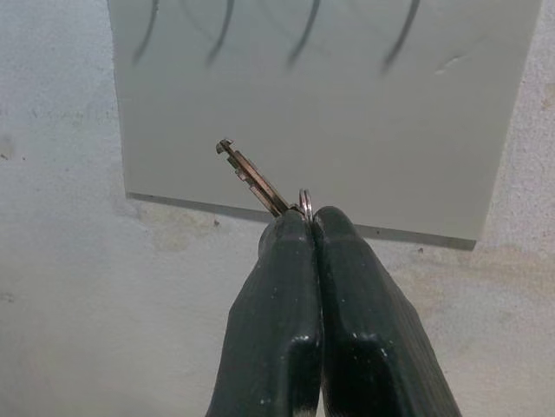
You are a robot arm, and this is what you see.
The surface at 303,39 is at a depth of 0.231 m.
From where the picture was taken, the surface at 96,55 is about 0.282 m away.
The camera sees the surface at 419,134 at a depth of 0.228 m.
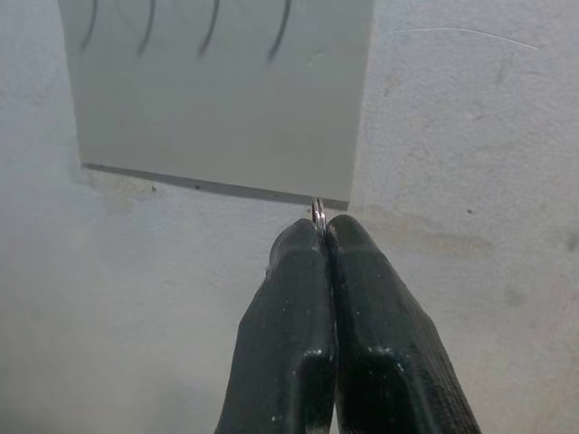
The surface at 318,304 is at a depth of 0.063 m.
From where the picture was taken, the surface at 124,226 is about 0.380 m away.
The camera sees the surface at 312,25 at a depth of 0.261 m.
